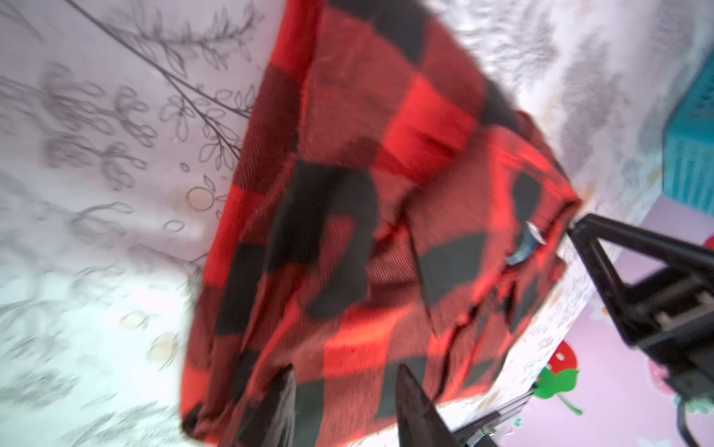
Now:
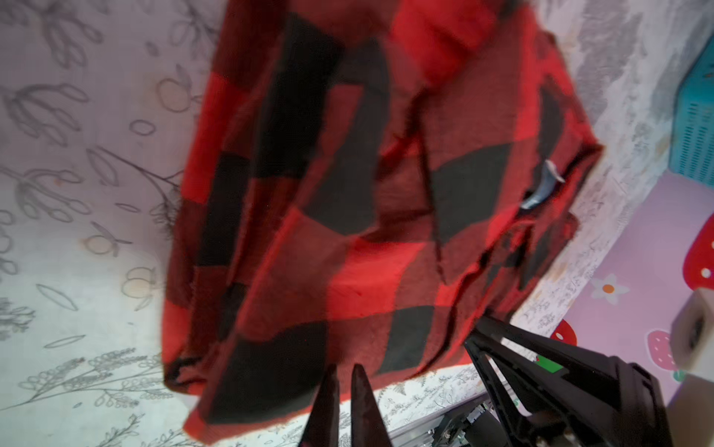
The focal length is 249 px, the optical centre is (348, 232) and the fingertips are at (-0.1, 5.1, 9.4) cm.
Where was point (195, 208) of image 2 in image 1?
[216, 288]
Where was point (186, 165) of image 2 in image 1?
[209, 253]
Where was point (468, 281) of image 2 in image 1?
[459, 332]
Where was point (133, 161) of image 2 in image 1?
[165, 251]
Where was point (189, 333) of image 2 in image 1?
[206, 393]
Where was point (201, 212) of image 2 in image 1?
[220, 291]
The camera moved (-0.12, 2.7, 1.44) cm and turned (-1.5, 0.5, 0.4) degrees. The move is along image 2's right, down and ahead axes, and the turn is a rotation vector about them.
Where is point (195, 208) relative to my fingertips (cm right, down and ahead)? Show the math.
Match in image 1: (216, 288)
Lens distortion: small
With the camera's turn undone = (216, 288) rotated by (1.5, -0.5, -0.4) degrees = (214, 282)
Parallax in y = 282 - 208 = 74 px
Pixels from centre = 282 - 232 = 50 px
Depth = (focal length * move down - pixels from centre * move ahead) / parallax = (249 * 2.7 - 50 * 1.44) / 74 = (672.3 - 72) / 74 = 600.3 / 74 = 8.1 cm
Right of the camera = (x - centre x) * depth / focal length = (195 - 348) * 8.1 / 249 = -5.0 cm
Down from the camera = (y - centre y) * depth / focal length = (208 - 232) * 8.1 / 249 = -0.8 cm
Offset = (right, down, depth) - fingertips = (-5.0, -0.8, 8.1) - (-0.1, 5.1, 9.4) = (-4.9, -5.9, -1.3) cm
Between the fingers? no
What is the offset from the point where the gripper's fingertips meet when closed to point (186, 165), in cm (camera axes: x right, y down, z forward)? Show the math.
Match in image 1: (209, 253)
Lens distortion: small, but non-square pixels can throw off triangulation
Depth: about 8.3 cm
Right of the camera = (x - centre x) * depth / focal length = (186 - 348) * 8.3 / 249 = -5.4 cm
Down from the camera = (y - centre y) * depth / focal length = (165 - 232) * 8.3 / 249 = -2.2 cm
Offset = (right, down, depth) - fingertips = (-5.4, -2.2, 8.3) - (-0.1, 5.1, 9.4) = (-5.3, -7.3, -1.1) cm
Between the fingers? no
